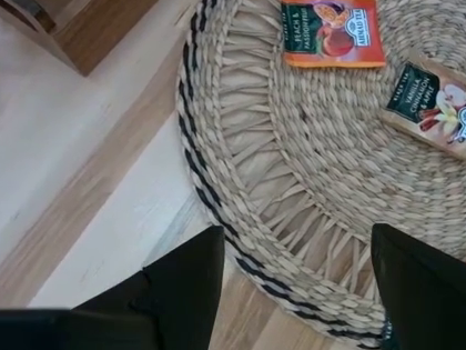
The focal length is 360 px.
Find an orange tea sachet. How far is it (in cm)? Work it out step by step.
Pixel: (330, 22)
Edges: (283, 28), (377, 28)
Span in the image = 377 - 283 = 94 px
Actual span ≈ 7.1 cm
Distance = focal length × actual span / span in the image = 360 × 7.1 / 94 = 27.2 cm
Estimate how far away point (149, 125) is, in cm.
24.6
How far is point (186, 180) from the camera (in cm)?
24.1
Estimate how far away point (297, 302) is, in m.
0.23
